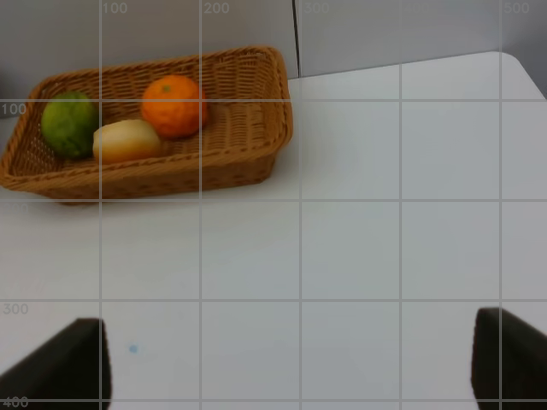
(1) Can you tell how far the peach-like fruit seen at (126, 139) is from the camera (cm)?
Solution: 50.5 centimetres.
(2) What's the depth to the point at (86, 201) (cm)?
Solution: 55.0 centimetres.
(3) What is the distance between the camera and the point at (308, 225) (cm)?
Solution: 49.9 centimetres.
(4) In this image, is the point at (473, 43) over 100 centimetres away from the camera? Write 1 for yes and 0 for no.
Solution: 0
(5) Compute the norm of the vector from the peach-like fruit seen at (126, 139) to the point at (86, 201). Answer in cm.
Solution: 9.2 centimetres.
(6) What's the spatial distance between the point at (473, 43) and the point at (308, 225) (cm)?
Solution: 35.0 centimetres.
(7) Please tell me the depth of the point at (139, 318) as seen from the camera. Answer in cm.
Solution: 45.0 centimetres.
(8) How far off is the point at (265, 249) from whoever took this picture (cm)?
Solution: 48.5 centimetres.
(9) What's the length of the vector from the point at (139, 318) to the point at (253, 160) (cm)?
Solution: 17.5 centimetres.
